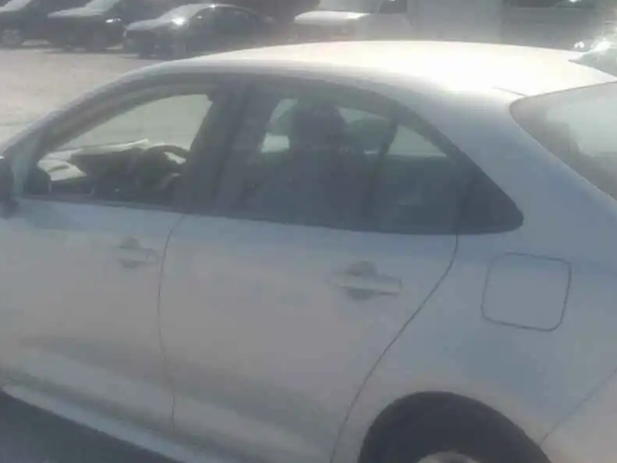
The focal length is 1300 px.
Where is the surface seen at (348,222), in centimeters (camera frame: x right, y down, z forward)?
(12, -3, 390)

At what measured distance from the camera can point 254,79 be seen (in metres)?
4.37

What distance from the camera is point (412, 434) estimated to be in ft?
11.8

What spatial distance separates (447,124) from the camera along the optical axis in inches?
148

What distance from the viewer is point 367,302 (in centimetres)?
371

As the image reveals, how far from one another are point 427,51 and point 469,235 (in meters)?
1.13

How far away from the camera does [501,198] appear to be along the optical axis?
3539 millimetres

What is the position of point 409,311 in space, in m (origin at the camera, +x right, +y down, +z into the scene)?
(0.28, 0.22, 3.59)

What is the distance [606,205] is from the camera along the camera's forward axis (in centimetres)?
337

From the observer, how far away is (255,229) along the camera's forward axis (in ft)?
13.5

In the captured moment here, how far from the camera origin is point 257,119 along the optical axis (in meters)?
4.33

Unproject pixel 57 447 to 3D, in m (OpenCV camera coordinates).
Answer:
(-1.00, 0.87, 5.29)

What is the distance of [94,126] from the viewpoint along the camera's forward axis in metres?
5.03
